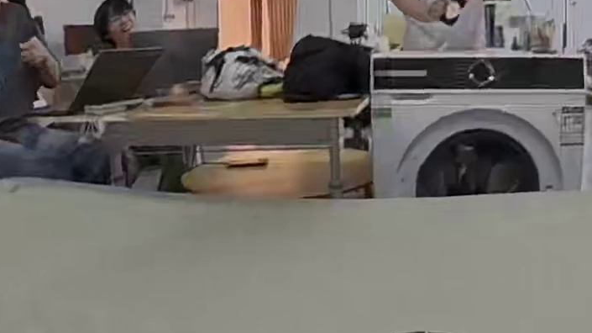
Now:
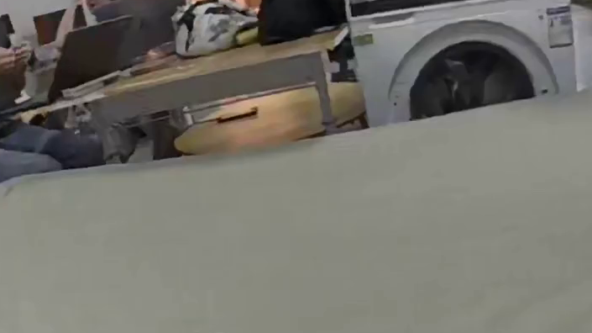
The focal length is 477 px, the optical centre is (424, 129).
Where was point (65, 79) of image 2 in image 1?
[89, 96]
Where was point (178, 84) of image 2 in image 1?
[197, 123]
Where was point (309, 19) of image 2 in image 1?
[333, 84]
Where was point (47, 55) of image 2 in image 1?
[72, 66]
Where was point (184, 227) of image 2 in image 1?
[182, 261]
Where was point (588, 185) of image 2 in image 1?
[575, 282]
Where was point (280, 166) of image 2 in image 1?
[283, 221]
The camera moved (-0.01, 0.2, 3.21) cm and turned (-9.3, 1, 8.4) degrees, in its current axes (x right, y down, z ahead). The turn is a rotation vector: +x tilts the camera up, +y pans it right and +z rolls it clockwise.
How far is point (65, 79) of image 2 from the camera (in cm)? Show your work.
Same point in image 1: (89, 96)
Lens distortion: too large to triangulate
Estimated depth ≈ 97.9 cm
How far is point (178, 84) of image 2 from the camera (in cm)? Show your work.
Same point in image 1: (197, 123)
Lens distortion: too large to triangulate
Estimated depth ≈ 104.9 cm
